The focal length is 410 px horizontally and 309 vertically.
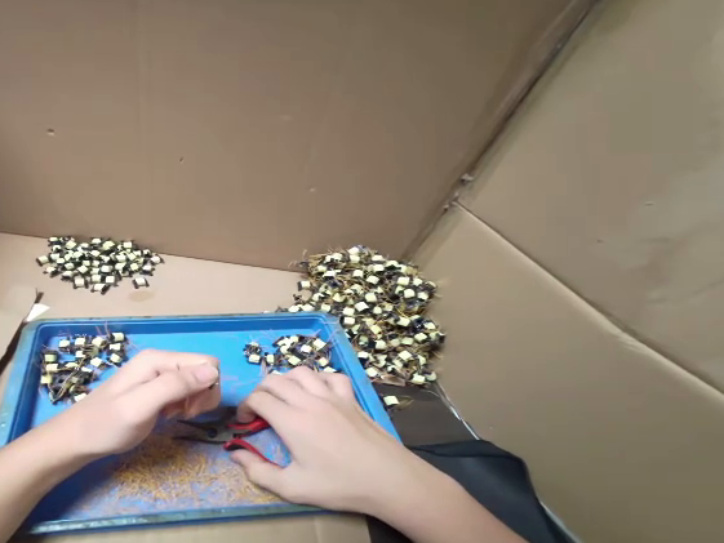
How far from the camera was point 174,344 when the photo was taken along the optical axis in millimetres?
400

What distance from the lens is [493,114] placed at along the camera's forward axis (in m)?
0.44

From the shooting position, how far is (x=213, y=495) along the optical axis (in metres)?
0.29

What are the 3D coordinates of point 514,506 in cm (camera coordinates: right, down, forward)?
(11.8, 26.1, 40.6)

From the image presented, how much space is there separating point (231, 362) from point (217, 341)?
34 mm

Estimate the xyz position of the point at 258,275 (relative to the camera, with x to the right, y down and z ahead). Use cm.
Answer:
(-13.0, 0.6, 54.3)

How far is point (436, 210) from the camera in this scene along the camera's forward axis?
1.715 ft

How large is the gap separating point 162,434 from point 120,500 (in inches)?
2.74

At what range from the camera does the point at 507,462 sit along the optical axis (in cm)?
42.3

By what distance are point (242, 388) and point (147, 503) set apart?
15.0cm

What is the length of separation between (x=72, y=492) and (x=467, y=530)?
0.27 metres

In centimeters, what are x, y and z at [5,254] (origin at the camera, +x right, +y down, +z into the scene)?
(-45.0, -3.6, 42.0)

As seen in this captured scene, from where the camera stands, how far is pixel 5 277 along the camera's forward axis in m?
0.39

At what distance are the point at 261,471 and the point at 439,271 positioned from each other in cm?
33.2

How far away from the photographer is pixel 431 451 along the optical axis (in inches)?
16.07

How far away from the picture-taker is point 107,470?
27.0 cm

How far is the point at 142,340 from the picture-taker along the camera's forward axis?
0.39 metres
